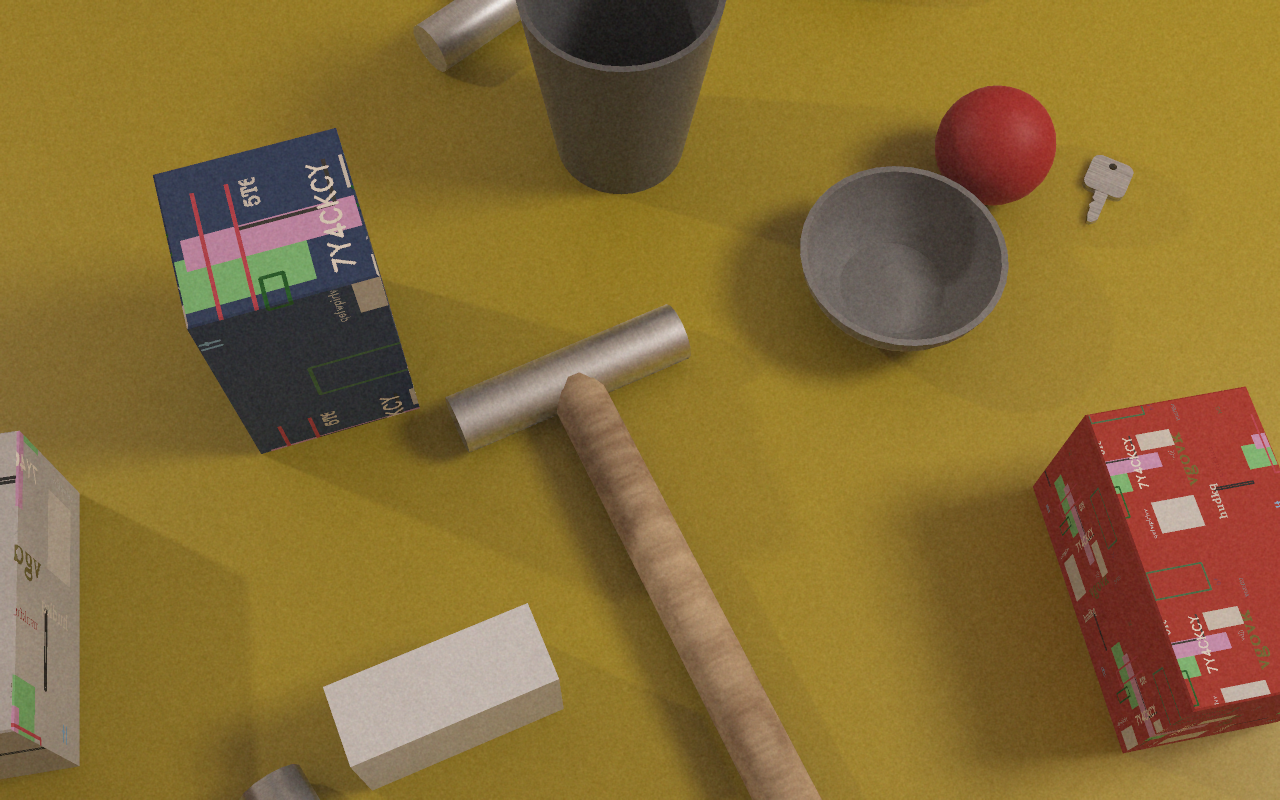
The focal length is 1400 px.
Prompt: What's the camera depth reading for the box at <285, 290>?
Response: 52.8 cm

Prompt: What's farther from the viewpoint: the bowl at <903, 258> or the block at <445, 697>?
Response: the bowl

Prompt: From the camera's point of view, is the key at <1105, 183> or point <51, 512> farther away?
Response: the key at <1105, 183>

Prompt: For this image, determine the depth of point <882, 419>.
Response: 64.2 cm

